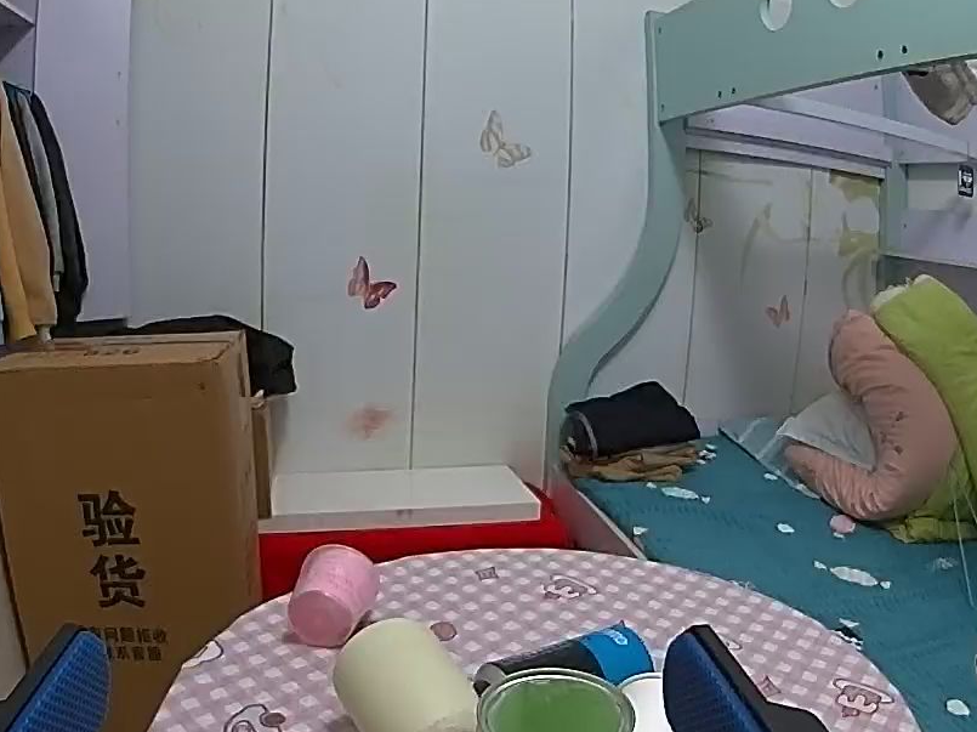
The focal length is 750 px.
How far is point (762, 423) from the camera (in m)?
1.912
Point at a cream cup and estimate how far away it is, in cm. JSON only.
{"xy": [404, 704], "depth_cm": 40.1}
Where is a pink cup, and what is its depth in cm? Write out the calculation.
Location: (334, 595)
Edges: (308, 644), (355, 550)
Apparent size = √((355 − 308)² + (644 − 550)²) = 105 px
Physical size ≈ 8.6 cm
Distance = focal length × physical size / apparent size = 750 × 8.6 / 105 = 61.4 cm
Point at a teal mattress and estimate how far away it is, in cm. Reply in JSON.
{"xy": [932, 603], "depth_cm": 105.5}
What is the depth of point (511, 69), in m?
1.729
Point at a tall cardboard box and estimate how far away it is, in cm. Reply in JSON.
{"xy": [125, 518], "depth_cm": 118.7}
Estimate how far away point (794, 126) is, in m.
1.771
